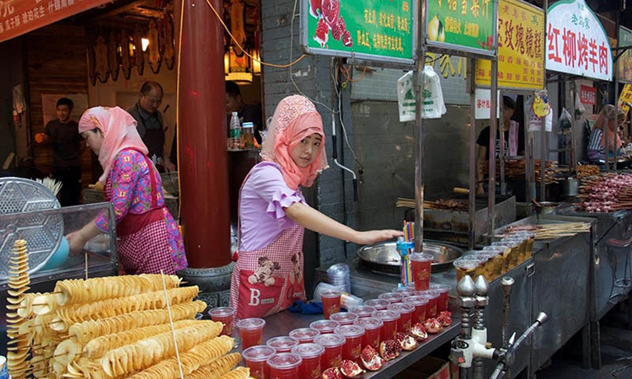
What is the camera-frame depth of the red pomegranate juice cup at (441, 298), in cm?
255.3
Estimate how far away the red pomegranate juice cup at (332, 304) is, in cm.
235.5
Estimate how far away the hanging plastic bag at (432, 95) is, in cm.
356.4
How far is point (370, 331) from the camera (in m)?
2.010
